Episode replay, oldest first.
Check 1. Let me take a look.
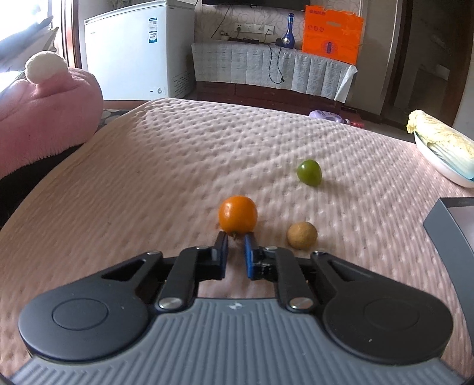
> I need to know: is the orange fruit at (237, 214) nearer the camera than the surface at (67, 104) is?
Yes
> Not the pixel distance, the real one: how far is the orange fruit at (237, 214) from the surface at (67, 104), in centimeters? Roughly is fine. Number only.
25
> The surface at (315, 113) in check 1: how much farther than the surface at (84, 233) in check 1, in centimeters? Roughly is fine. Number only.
129
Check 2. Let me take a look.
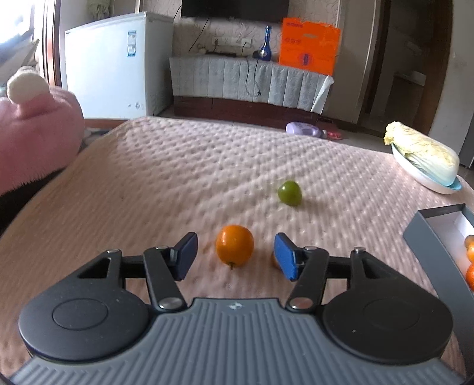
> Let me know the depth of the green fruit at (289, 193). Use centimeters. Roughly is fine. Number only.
24
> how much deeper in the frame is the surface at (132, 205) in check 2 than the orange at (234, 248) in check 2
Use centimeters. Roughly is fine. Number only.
5
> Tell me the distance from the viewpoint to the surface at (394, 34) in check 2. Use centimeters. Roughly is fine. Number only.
205
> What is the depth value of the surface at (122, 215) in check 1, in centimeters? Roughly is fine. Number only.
18
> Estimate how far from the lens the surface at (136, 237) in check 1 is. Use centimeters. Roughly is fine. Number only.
17
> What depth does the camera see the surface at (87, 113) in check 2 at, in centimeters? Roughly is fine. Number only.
149
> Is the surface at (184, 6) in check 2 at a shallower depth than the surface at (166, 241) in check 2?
No
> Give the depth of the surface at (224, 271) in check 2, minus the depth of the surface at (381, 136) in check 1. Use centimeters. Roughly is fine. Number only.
-19
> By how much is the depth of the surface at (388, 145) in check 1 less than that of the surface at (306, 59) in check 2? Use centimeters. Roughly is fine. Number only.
101
